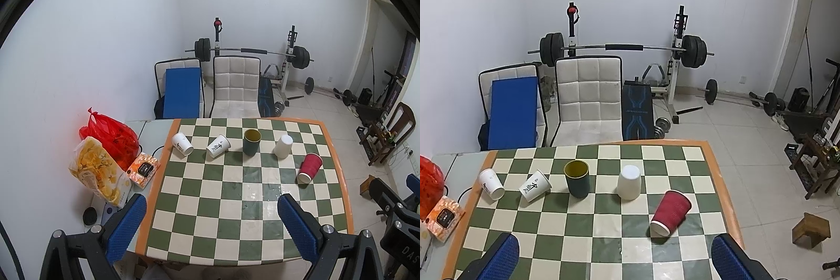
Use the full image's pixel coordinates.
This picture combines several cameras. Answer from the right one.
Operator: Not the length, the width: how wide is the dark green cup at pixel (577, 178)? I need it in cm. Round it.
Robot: 7 centimetres
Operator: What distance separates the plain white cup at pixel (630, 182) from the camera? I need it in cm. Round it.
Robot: 67 centimetres
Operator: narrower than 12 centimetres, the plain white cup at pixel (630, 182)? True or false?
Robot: True
